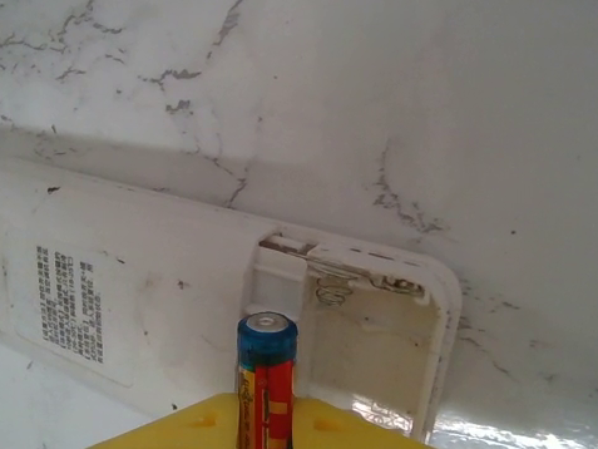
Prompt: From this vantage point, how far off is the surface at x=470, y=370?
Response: 96 millimetres

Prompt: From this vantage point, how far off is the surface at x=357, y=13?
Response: 90 millimetres

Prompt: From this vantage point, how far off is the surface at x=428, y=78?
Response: 88 millimetres

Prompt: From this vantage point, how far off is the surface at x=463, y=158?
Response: 88 millimetres

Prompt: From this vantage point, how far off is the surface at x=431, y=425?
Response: 98 millimetres

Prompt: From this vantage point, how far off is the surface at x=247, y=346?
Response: 80 millimetres

